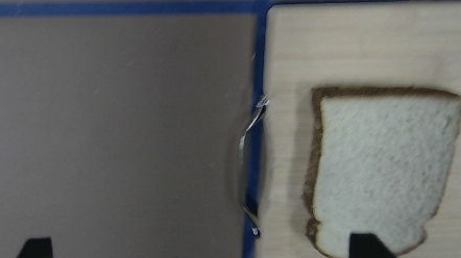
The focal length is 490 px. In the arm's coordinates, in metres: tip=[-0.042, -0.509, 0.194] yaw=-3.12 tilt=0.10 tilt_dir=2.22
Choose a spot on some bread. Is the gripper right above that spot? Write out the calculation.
Bread: at (383, 139)
Where the gripper would land: (161, 95)
Offset right in the image ≈ 0.155 m
Offset up in the image ≈ -0.032 m
Image right, in the arm's axes = (cos(yaw), sin(yaw)) = (cos(-3.12), sin(-3.12)) = (-1.000, -0.022)
Image up, in the arm's axes = (-sin(yaw), cos(yaw)) = (0.022, -1.000)
Move = offset right · image right + offset up · image up = 0.155 · (-1.000, -0.022) + (-0.032) · (0.022, -1.000) = (-0.156, 0.029) m
Target = tip + move = (-0.042, -0.509) + (-0.156, 0.029) = (-0.198, -0.480) m
Length of the move = √((-0.156)² + 0.029²) = 0.159 m
Lined up (within 0.02 m)? 0.159 ≥ 0.02, so no
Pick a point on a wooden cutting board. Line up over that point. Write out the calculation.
Wooden cutting board: at (432, 44)
Where the gripper would land: (161, 95)
Offset right in the image ≈ 0.194 m
Offset up in the image ≈ 0.034 m
Image right, in the arm's axes = (cos(yaw), sin(yaw)) = (cos(-3.12), sin(-3.12)) = (-1.000, -0.022)
Image up, in the arm's axes = (-sin(yaw), cos(yaw)) = (0.022, -1.000)
Move = offset right · image right + offset up · image up = 0.194 · (-1.000, -0.022) + 0.034 · (0.022, -1.000) = (-0.193, -0.038) m
Target = tip + move = (-0.042, -0.509) + (-0.193, -0.038) = (-0.235, -0.547) m
Length of the move = √((-0.193)² + (-0.038)²) = 0.197 m
Lined up already (within 0.02 m)? 0.197 ≥ 0.02, so no
